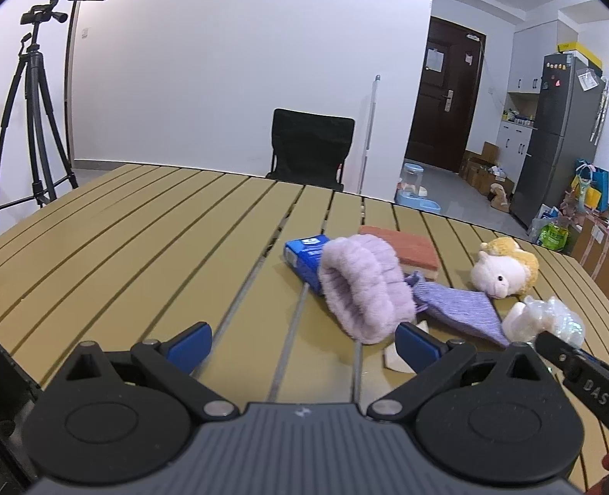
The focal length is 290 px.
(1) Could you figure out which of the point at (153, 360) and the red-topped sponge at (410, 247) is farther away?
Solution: The red-topped sponge at (410, 247)
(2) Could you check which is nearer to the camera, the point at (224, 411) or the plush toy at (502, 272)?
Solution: The point at (224, 411)
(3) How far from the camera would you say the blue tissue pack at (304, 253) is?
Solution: About 30.6 cm
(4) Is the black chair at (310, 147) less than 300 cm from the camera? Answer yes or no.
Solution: Yes
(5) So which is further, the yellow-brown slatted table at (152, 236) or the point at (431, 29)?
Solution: The point at (431, 29)
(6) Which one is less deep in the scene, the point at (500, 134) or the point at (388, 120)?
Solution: The point at (388, 120)
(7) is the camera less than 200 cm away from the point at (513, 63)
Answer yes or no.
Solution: No
